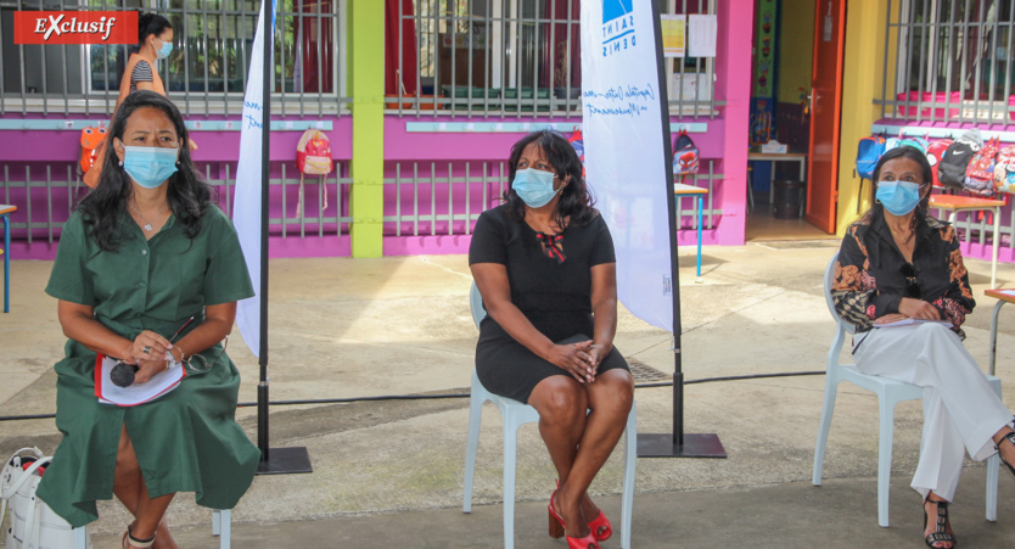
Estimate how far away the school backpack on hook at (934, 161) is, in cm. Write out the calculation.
Endpoints: (942, 138), (933, 187)
True size ≈ 36.7 cm
Size in the image = √((942 − 933)² + (187 − 138)²) = 50 px
Focal length ≈ 1090 px
Depth = focal length × true size / size in the image = 1090 × 36.7 / 50 = 800.1 cm
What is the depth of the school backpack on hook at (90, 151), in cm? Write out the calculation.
Endpoints: (90, 126), (85, 173)
True size ≈ 30.8 cm
Size in the image = √((90 − 85)² + (173 − 126)²) = 47 px
Depth = focal length × true size / size in the image = 1090 × 30.8 / 47 = 714.3 cm
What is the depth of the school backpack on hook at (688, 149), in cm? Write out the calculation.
Endpoints: (684, 129), (684, 174)
True size ≈ 34.1 cm
Size in the image = 174 − 129 = 45 px
Depth = focal length × true size / size in the image = 1090 × 34.1 / 45 = 826.0 cm
